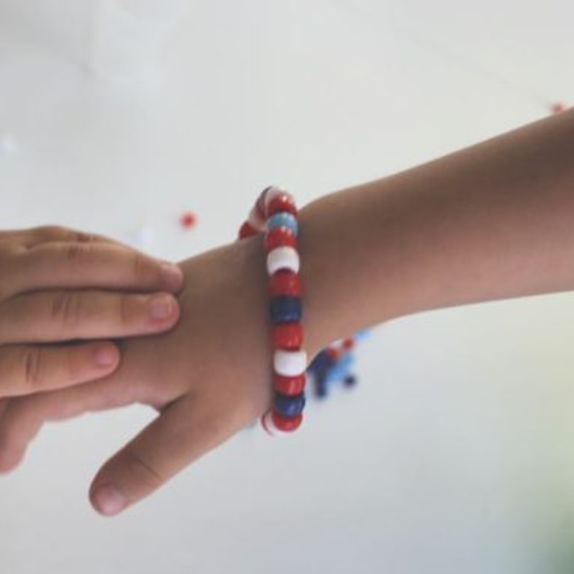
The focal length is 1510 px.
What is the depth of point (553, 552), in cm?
48.2
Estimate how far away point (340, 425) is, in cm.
49.6
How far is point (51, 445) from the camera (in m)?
0.481
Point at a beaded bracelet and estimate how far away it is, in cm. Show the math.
Pixel: (281, 304)
Edge pixels: (272, 187), (290, 430)
Span in pixels = √((290 - 272)² + (430 - 187)²) = 244 px
Real span ≈ 6.3 cm
Depth = focal length · real span / span in pixels = 1510 · 6.3 / 244 = 39.0 cm
